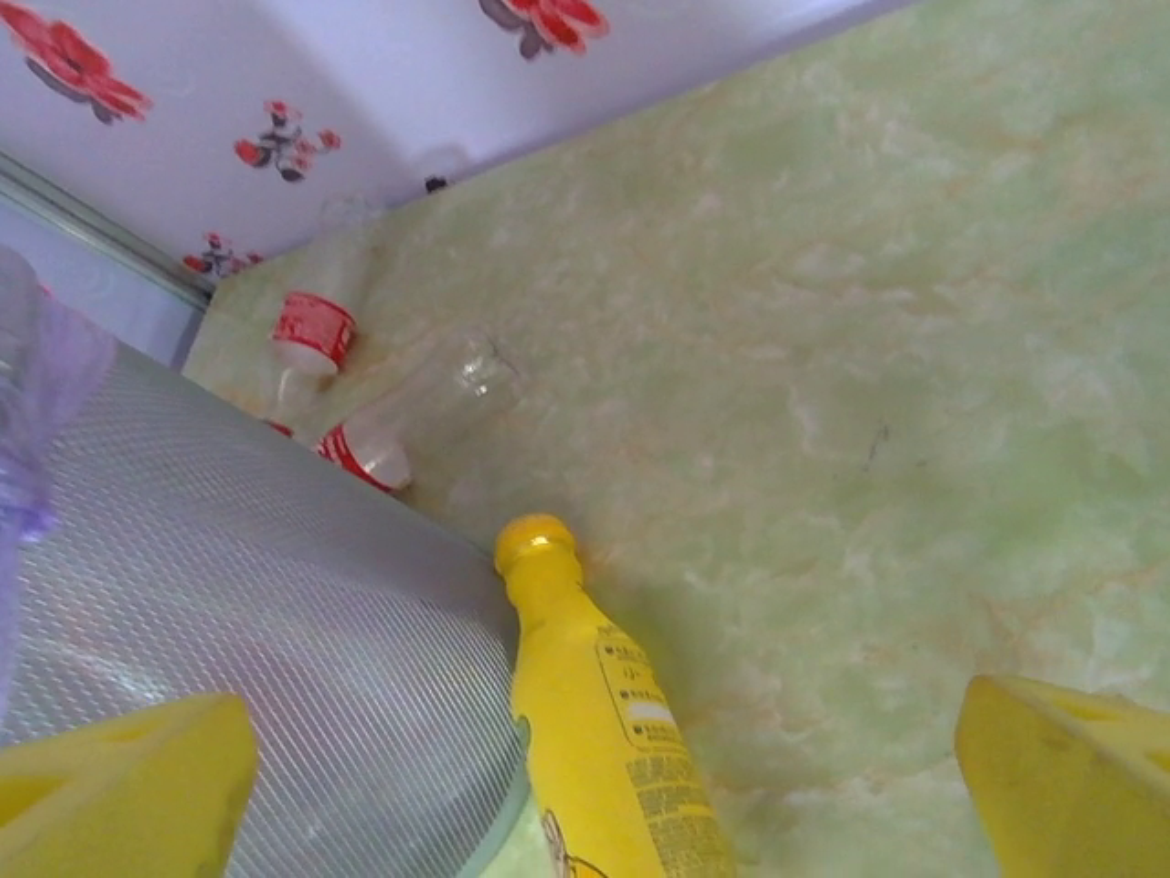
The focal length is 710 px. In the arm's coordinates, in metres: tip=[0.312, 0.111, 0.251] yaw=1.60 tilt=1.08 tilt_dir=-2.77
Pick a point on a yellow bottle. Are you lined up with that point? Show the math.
Yellow bottle: pixel (611, 732)
Spot straight below the gripper: (938, 811)
Error right in the picture ≈ -0.101 m
Error up in the picture ≈ 0.029 m
Picture right, in the arm's axes = (cos(yaw), sin(yaw)) = (cos(1.60), sin(1.60)) = (-0.029, 1.000)
Picture up, in the arm's axes = (-sin(yaw), cos(yaw)) = (-1.000, -0.029)
Move = error right × picture right + error up × picture up = -0.101 × (-0.029, 1.000) + 0.029 × (-1.000, -0.029) = (-0.026, -0.102) m
Goal = tip + move = (0.312, 0.111) + (-0.026, -0.102) = (0.286, 0.009) m
Distance to move = √((-0.026)² + (-0.102)²) = 0.105 m
Lined up (within 0.02 m)? 0.105 ≥ 0.02, so no
